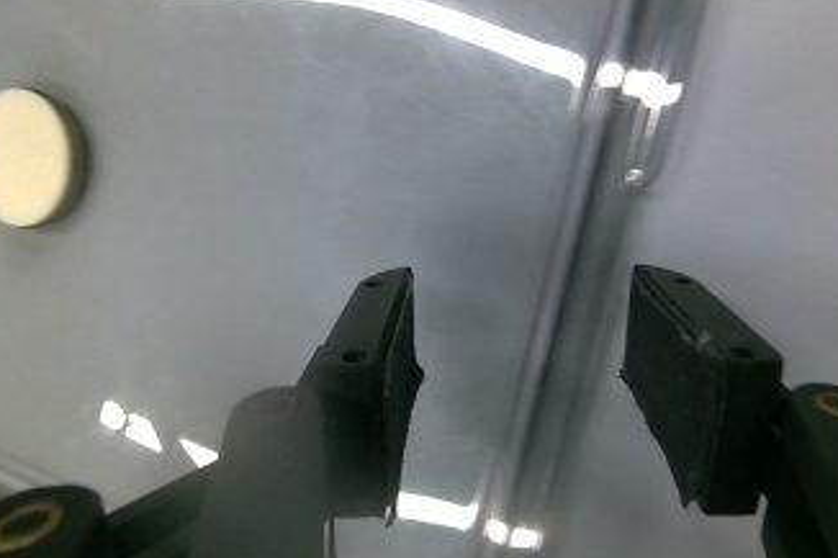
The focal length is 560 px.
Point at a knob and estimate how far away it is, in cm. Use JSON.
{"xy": [21, 158], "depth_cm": 14.0}
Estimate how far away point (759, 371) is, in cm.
6.4
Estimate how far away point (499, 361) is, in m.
0.116
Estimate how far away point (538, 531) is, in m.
0.117
